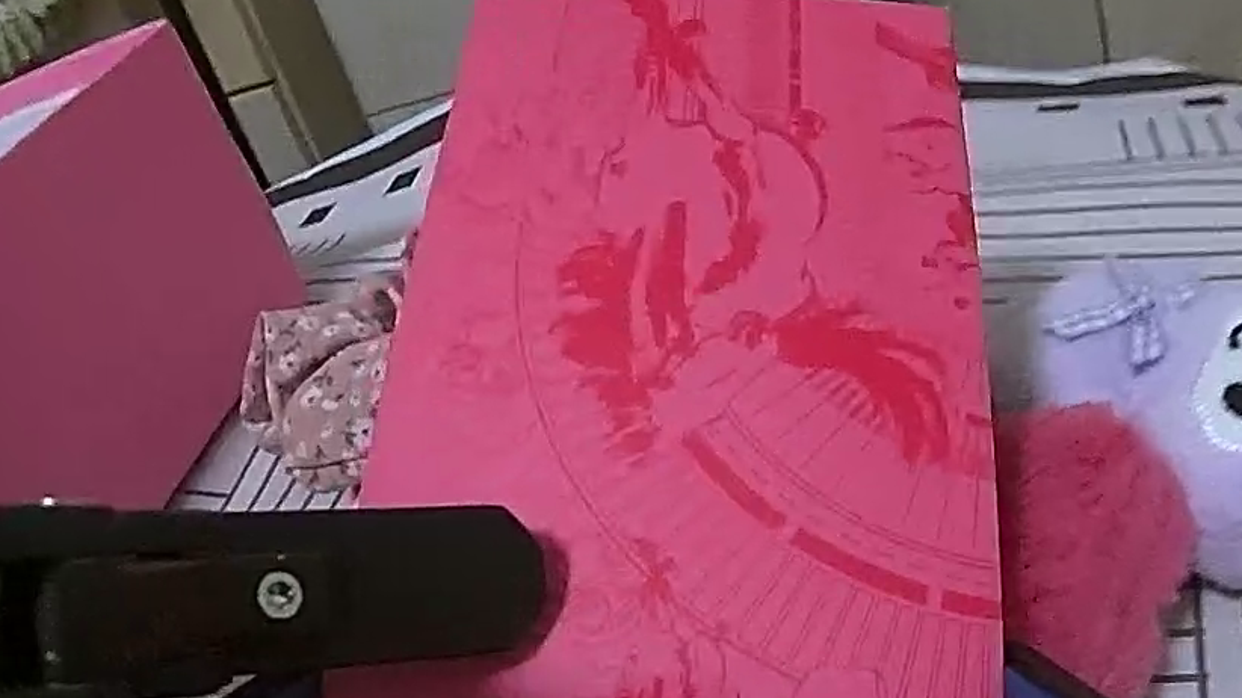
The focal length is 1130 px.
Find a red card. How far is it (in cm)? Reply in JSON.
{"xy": [688, 328], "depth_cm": 15.3}
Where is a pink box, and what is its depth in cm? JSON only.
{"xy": [17, 308], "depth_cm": 26.5}
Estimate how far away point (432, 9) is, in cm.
100.4
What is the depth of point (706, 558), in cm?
13.7
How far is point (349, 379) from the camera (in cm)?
27.1
